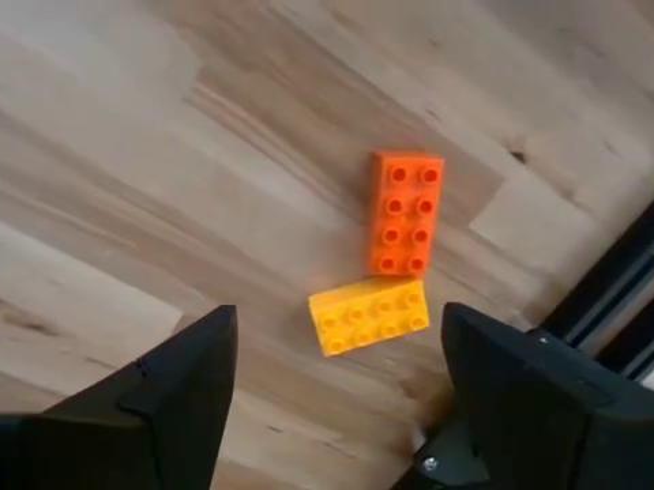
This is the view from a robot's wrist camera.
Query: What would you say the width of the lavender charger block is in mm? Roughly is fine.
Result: lavender charger block not visible
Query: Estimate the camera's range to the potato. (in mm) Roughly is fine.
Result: no potato in this image
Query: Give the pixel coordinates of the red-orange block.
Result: (406, 210)
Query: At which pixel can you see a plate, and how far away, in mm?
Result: not in the image
